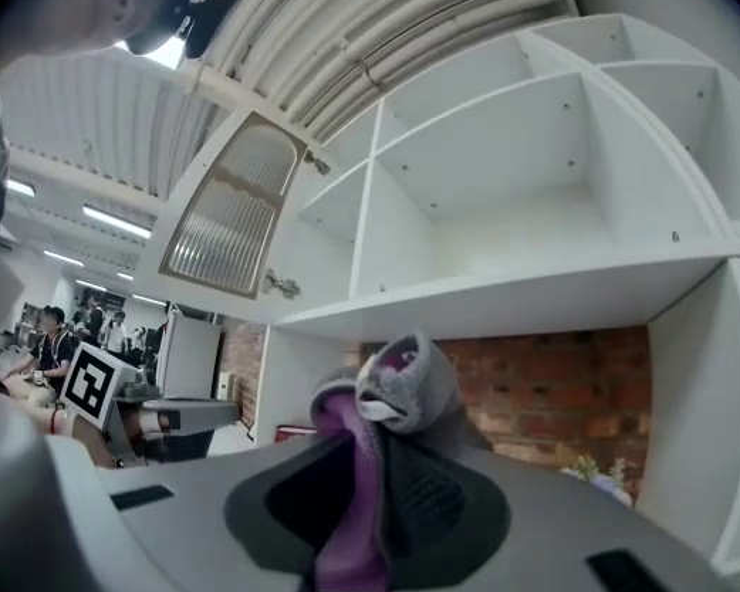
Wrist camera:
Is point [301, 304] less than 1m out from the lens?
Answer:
yes
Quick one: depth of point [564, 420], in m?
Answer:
0.271m
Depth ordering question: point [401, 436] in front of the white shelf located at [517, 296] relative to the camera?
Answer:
yes
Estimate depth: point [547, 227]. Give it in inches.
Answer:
14.1in
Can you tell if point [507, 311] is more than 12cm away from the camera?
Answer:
yes
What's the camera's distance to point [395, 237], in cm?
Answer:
40.1cm
